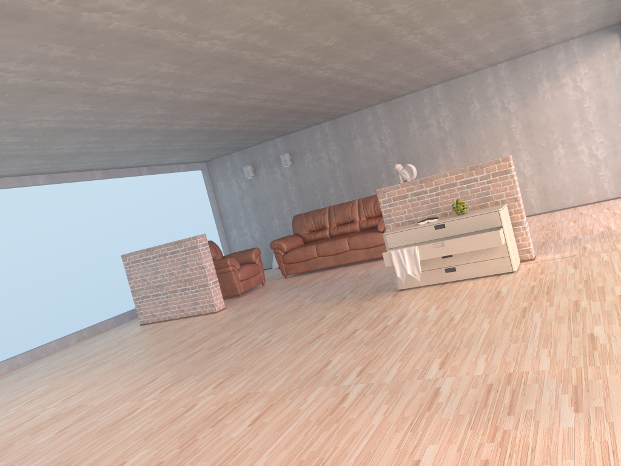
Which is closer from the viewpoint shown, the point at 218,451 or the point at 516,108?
the point at 218,451

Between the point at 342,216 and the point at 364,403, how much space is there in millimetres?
6227

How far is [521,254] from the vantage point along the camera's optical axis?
534 centimetres

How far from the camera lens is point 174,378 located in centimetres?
436

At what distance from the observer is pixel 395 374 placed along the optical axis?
125 inches

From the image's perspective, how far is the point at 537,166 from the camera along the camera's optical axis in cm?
851

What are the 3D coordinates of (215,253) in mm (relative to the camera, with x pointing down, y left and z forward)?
(329, 1539, 8718)

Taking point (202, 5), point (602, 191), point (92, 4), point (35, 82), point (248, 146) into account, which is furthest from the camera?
point (248, 146)

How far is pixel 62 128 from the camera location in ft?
18.1

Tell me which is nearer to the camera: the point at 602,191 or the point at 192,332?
the point at 192,332

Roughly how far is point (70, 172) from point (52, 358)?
2.89 metres

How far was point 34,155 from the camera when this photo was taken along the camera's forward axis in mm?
6388

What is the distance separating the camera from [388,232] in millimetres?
5490

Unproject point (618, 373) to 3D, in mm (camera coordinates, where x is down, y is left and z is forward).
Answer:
(638, -1399, 2444)

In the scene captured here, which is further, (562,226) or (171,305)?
(171,305)

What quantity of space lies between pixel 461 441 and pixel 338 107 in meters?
7.02

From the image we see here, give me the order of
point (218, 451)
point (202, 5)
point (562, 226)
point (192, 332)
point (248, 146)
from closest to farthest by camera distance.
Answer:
point (218, 451) → point (202, 5) → point (192, 332) → point (562, 226) → point (248, 146)

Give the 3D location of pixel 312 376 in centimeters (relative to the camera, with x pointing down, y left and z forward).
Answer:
(94, -1, 352)

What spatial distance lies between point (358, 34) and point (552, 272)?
2.72m

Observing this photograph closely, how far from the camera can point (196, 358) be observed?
191 inches

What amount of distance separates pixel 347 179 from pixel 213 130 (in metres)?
3.05

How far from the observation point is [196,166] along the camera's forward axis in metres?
10.9

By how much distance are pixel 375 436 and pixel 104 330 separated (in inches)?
265
